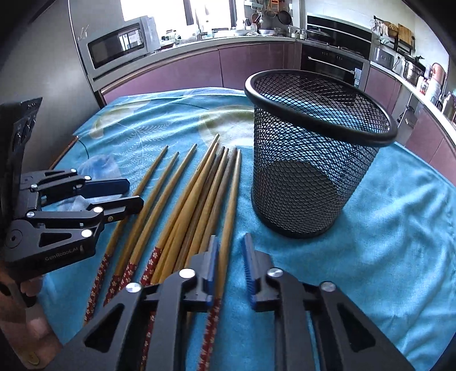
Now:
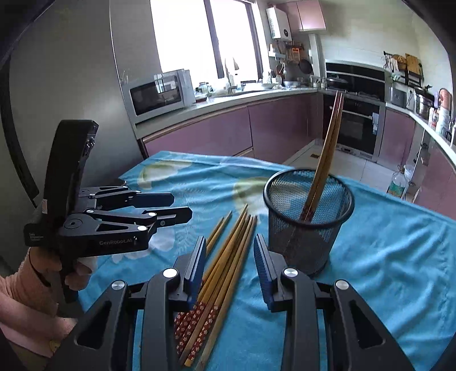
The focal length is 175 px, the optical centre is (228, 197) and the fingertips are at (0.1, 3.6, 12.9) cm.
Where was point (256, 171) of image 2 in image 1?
[228, 99]
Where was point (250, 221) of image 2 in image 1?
[225, 155]
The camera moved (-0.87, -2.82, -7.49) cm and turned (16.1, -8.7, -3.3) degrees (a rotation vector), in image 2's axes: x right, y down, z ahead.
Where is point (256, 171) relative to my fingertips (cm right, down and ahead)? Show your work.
Match in image 1: (228, 99)
Lens distortion: too large to triangulate
Estimated depth ≈ 36.3 cm
Right of the camera = (x − centre x) × depth / focal length = (256 − 228) × 36.3 / 175 = 5.8 cm
Down from the camera = (y − centre y) × depth / focal length = (171 − 197) × 36.3 / 175 = -5.4 cm
Offset = (right, down, depth) − fingertips = (5.8, -5.4, 36.3) − (0.1, 3.6, 12.9) = (5.7, -9.0, 23.4) cm
Is that point where the fingertips would close? no
